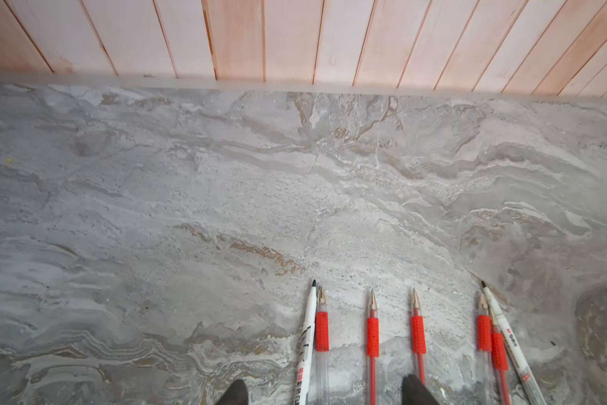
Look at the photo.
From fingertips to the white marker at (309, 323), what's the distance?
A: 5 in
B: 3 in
A: 5 in
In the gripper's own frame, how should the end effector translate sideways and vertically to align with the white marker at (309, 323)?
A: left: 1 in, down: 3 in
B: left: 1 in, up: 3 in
A: left: 1 in, down: 3 in
